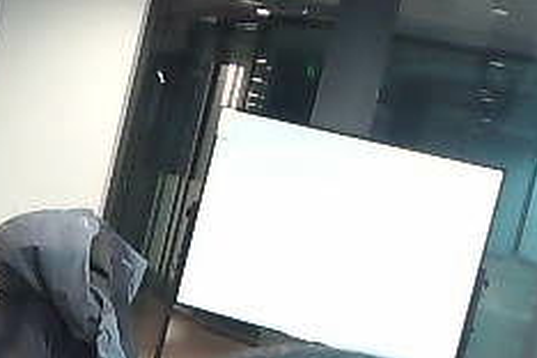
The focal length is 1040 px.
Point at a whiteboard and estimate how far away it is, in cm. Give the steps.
Pixel: (340, 242)
Edge pixels: (201, 206), (475, 274)
Span in pixels = √((475 − 201)² + (274 − 206)²) = 282 px
True span ≈ 79.7 cm
Depth = focal length × true span ÷ span in pixels = 1040 × 79.7 ÷ 282 = 293.9 cm
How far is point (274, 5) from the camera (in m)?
4.914
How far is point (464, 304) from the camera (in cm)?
290.5
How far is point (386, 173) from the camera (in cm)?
298.5
